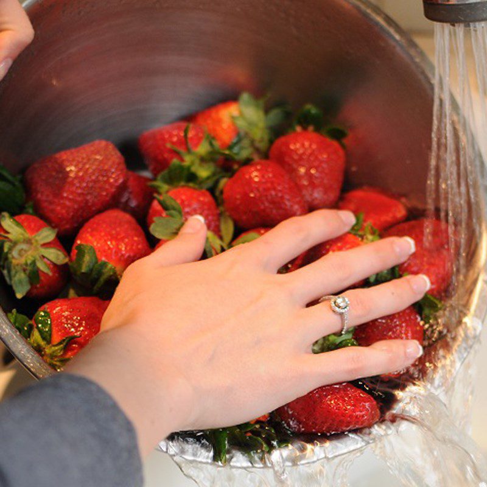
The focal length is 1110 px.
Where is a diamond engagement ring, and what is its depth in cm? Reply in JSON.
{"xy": [339, 308], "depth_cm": 54.1}
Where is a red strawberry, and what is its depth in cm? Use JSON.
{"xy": [77, 184], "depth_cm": 61.3}
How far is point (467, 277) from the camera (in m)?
0.610
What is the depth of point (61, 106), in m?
0.634
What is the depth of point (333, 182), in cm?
64.4
